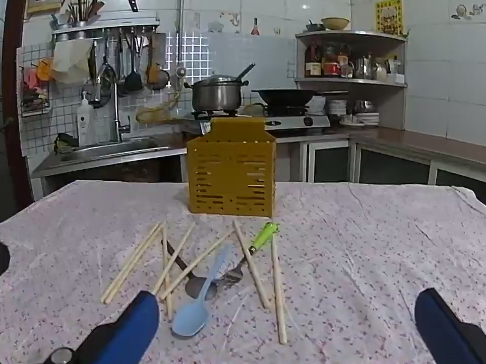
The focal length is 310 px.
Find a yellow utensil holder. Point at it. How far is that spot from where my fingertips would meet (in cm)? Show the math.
Where the fingertips would meet: at (287, 285), depth ≈ 12.9 cm
Yellow utensil holder: at (229, 163), depth ≈ 52.3 cm
Ahead = object depth - fingertip depth = 52.3 - 12.9 = 39.4 cm
Right of the fingertips ≈ -9.6 cm
Down from the fingertips ≈ -9.9 cm
Straight-line distance = √(ahead² + right² + down²) = √(39.4² + (-9.6)² + (-9.9)²) = 41.7 cm
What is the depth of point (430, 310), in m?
0.093
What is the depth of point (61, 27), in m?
1.059
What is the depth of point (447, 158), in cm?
117.2
